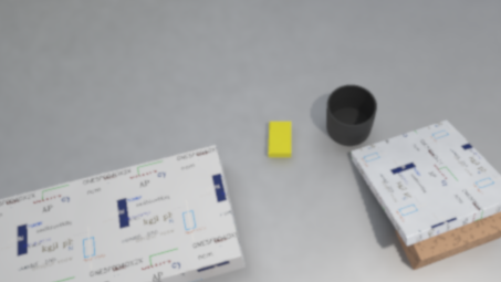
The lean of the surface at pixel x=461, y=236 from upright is 90 degrees.
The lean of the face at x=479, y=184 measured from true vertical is 68 degrees.
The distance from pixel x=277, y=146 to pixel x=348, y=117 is 3 inches.
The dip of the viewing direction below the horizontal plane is 61 degrees.
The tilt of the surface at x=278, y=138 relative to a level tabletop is 0 degrees.
